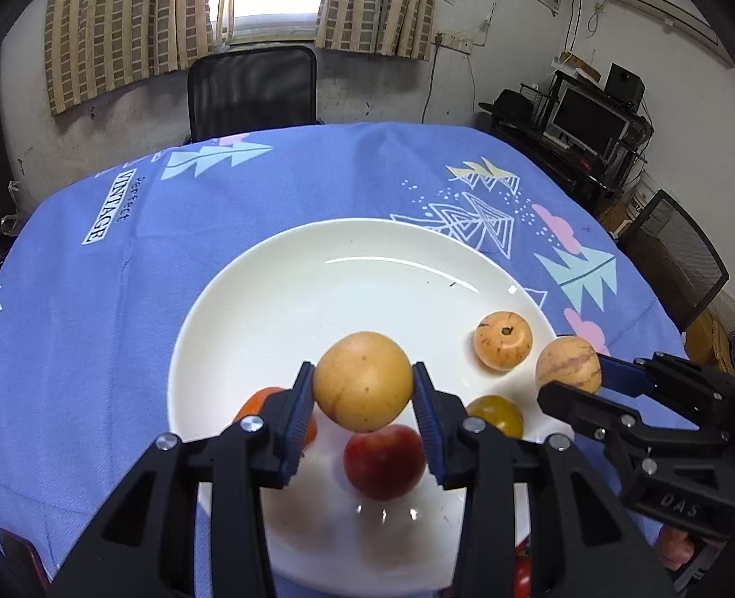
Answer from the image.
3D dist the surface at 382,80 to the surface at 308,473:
1339 millimetres
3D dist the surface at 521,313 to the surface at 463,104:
1422 millimetres
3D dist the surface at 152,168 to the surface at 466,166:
456 millimetres
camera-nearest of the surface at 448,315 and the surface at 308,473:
the surface at 308,473
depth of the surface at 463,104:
1171 millimetres
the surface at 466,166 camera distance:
378 millimetres
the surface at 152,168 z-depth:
302 millimetres
